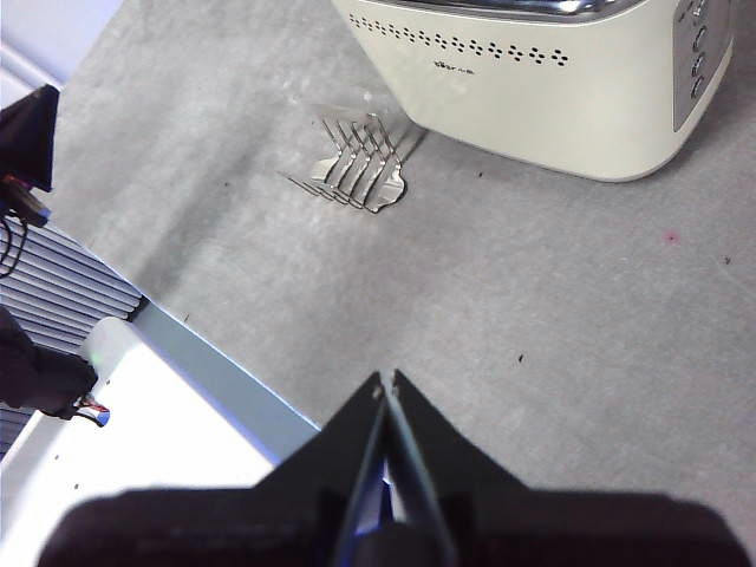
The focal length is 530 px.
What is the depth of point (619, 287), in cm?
37.8
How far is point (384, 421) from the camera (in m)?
0.109
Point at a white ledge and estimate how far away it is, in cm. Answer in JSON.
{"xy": [155, 414], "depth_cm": 53.5}
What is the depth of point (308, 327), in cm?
48.6
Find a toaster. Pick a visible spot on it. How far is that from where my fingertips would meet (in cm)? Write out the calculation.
Where the fingertips would meet: pixel (391, 409), depth ≈ 12.3 cm
Toaster: pixel (555, 83), depth ≈ 31.3 cm
Forward = object depth - fingertip depth = 31.3 - 12.3 = 19.0 cm
Right of the fingertips ≈ 9.7 cm
Down from the fingertips ≈ -14.6 cm
Distance = sqrt(forward^2 + right^2 + down^2) = sqrt(19.0^2 + 9.7^2 + (-14.6)^2) = 25.9 cm
